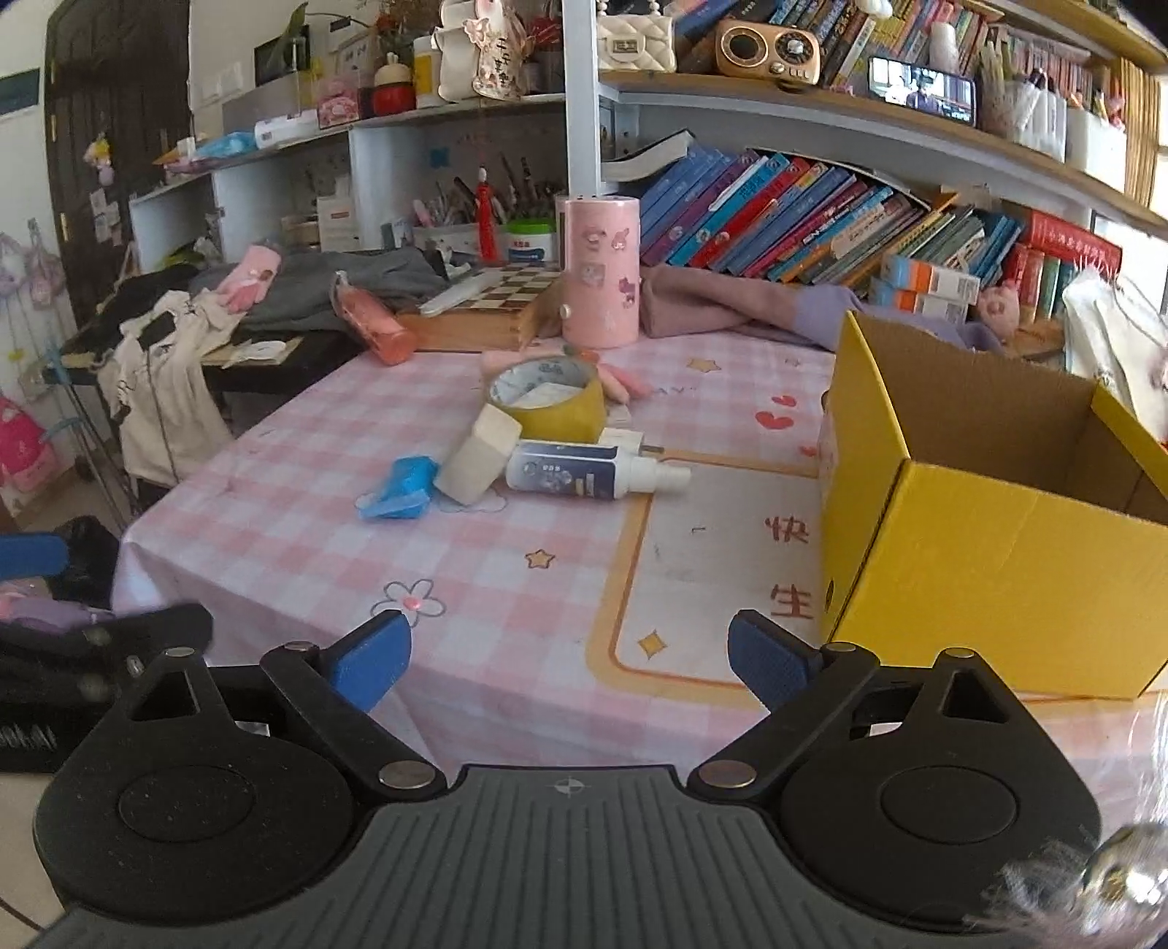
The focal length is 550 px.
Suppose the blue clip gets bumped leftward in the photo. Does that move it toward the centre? no
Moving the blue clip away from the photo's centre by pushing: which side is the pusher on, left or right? right
